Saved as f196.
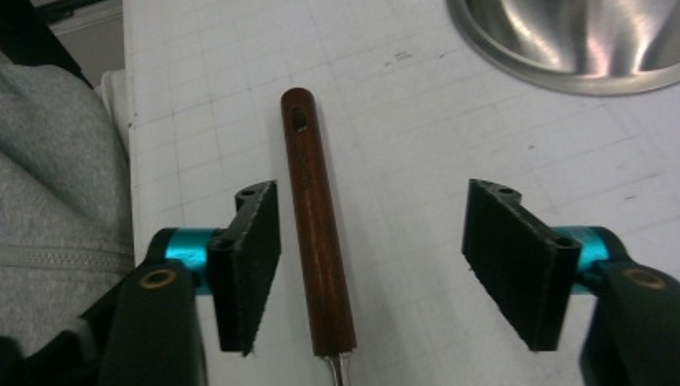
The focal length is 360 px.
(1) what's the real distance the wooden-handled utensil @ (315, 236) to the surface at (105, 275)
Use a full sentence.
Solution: As the crow flies, the wooden-handled utensil @ (315, 236) to the surface at (105, 275) is 157 mm.
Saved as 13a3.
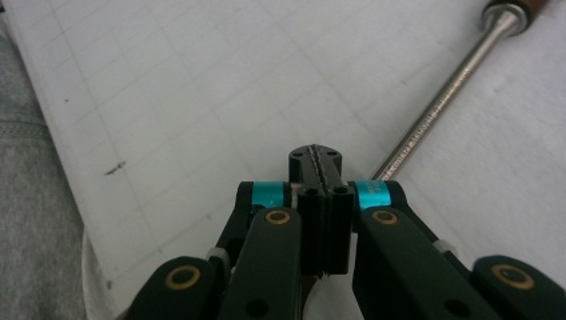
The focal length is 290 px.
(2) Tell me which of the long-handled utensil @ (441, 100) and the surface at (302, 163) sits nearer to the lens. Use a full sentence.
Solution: In the depth comparison of the long-handled utensil @ (441, 100) and the surface at (302, 163), the closer one is the surface at (302, 163).
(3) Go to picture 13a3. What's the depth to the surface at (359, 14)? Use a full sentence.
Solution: The scene depth at the surface at (359, 14) is 130 mm.
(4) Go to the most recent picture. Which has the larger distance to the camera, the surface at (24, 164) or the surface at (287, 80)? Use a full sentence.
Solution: Of the surface at (24, 164) and the surface at (287, 80), the one with the larger depth is the surface at (24, 164).
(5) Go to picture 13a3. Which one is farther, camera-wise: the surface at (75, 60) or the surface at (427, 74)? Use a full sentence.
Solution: Checking the surface at (75, 60) against the surface at (427, 74), the farther from the camera turns out to be the surface at (75, 60).
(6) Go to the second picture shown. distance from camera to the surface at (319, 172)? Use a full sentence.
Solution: The scene depth at the surface at (319, 172) is 85 mm.
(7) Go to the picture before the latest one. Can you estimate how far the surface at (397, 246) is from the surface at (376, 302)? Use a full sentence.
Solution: Between the surface at (376, 302) and the surface at (397, 246), the distance is 26 mm.
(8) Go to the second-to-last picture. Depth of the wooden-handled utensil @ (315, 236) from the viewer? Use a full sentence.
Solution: Looking through the camera, the wooden-handled utensil @ (315, 236) is about 152 mm away.
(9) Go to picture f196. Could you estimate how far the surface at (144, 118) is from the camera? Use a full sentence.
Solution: Looking through the camera, the surface at (144, 118) is about 210 mm away.
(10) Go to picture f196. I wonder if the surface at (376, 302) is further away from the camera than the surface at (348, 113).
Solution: No
